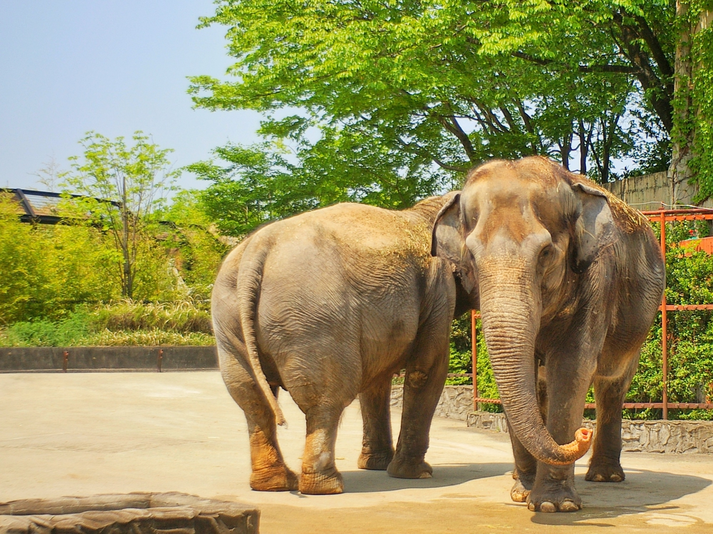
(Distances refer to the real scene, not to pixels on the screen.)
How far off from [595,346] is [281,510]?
231cm

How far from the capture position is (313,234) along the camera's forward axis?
20.2 feet

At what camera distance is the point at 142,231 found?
26.0m

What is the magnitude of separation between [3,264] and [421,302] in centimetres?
1657

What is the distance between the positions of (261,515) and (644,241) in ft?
11.9

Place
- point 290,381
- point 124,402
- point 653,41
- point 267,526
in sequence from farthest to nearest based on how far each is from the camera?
1. point 653,41
2. point 124,402
3. point 290,381
4. point 267,526

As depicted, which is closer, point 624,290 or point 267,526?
point 267,526

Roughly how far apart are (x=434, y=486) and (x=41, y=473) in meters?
3.04

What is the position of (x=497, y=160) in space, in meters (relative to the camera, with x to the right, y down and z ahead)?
(0.93, -0.71, 5.78)

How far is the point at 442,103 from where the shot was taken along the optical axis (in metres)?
21.4

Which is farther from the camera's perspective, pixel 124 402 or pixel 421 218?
pixel 124 402

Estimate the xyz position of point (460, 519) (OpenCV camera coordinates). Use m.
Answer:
(0.63, 1.52, 5.25)

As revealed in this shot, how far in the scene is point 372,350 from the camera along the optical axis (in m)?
6.25

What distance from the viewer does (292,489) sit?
6359mm

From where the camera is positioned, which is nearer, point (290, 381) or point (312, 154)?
point (290, 381)

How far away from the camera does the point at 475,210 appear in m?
5.51

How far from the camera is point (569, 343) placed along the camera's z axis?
18.9 ft

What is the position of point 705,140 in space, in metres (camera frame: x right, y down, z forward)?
(6.97, -2.53, 17.45)

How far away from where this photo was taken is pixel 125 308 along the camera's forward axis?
2064cm

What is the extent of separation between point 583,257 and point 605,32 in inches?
619

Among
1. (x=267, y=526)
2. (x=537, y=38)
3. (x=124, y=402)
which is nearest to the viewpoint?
(x=267, y=526)

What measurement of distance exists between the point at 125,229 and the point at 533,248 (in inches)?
822

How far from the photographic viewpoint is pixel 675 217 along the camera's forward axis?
9695 millimetres
